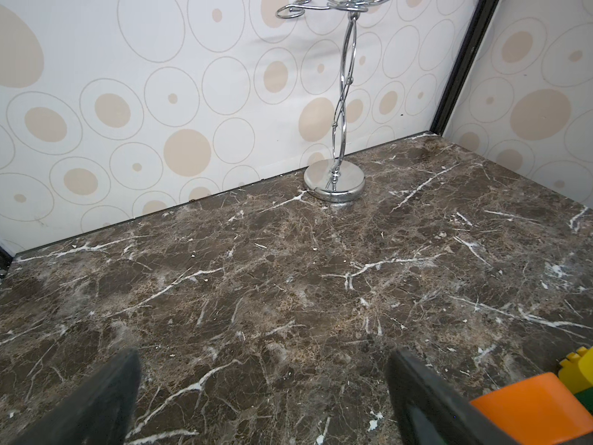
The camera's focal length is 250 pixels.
(1) How far forward along the gripper's axis does the orange dome near (533, 408) sit relative to the gripper's fingertips?
Solution: 0.036 m
(2) In which direction and by how much should the end effector translate sideways to align with the orange dome near (533, 408)?
Solution: 0.187 m to the right
